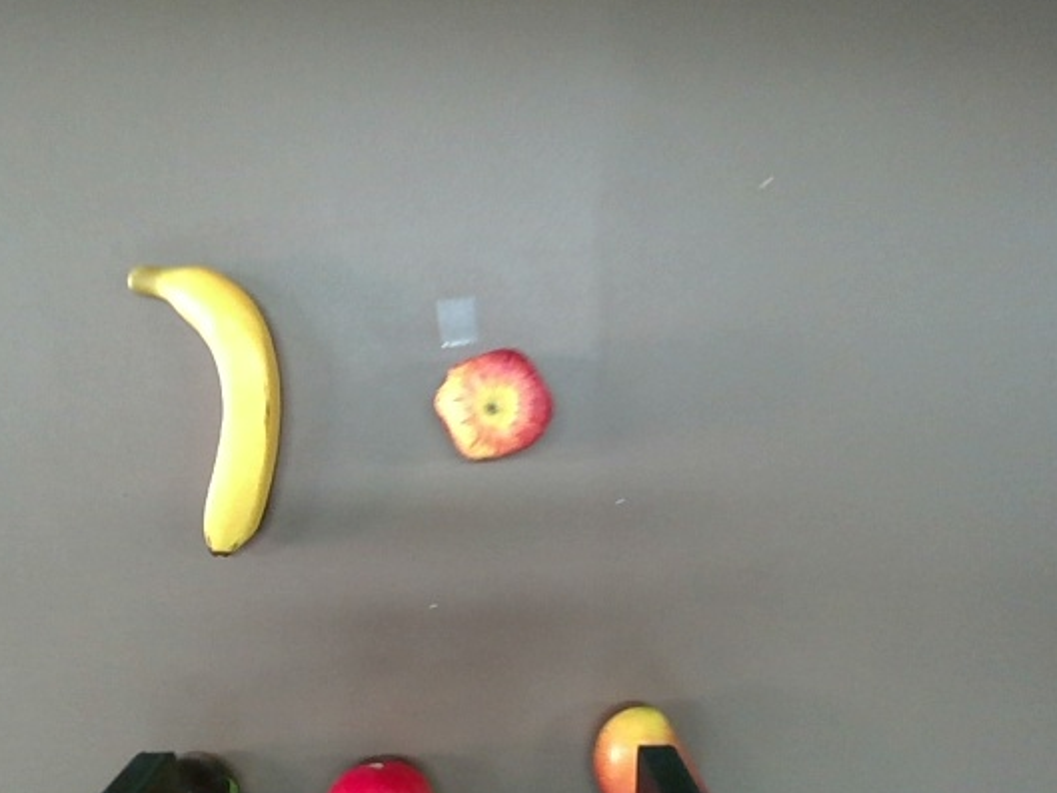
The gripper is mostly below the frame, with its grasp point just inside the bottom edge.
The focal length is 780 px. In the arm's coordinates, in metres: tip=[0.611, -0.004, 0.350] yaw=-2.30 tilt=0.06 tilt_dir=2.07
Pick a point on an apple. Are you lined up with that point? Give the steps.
Apple: at (492, 404)
Spot straight below the gripper: (457, 490)
Offset right in the picture ≈ 0.023 m
Offset up in the picture ≈ 0.060 m
Picture right, in the arm's axes = (cos(yaw), sin(yaw)) = (cos(-2.30), sin(-2.30)) = (-0.666, -0.746)
Picture up, in the arm's axes = (-sin(yaw), cos(yaw)) = (0.746, -0.666)
Move = offset right · picture right + offset up · picture up = 0.023 · (-0.666, -0.746) + 0.060 · (0.746, -0.666) = (0.029, -0.057) m
Target = tip + move = (0.611, -0.004) + (0.029, -0.057) = (0.640, -0.061) m
Distance to move = √(0.029² + (-0.057)²) = 0.064 m
Lined up (within 0.02 m)? 0.064 ≥ 0.02, so no
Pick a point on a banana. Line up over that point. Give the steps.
Banana: at (222, 314)
Spot straight below the gripper: (457, 490)
Offset right in the picture ≈ -0.143 m
Offset up in the picture ≈ 0.116 m
Picture right, in the arm's axes = (cos(yaw), sin(yaw)) = (cos(-2.30), sin(-2.30)) = (-0.666, -0.746)
Picture up, in the arm's axes = (-sin(yaw), cos(yaw)) = (0.746, -0.666)
Move = offset right · picture right + offset up · picture up = -0.143 · (-0.666, -0.746) + 0.116 · (0.746, -0.666) = (0.182, 0.029) m
Target = tip + move = (0.611, -0.004) + (0.182, 0.029) = (0.793, 0.025) m
Distance to move = √(0.182² + 0.029²) = 0.184 m
Lined up already (within 0.02 m)? 0.184 ≥ 0.02, so no
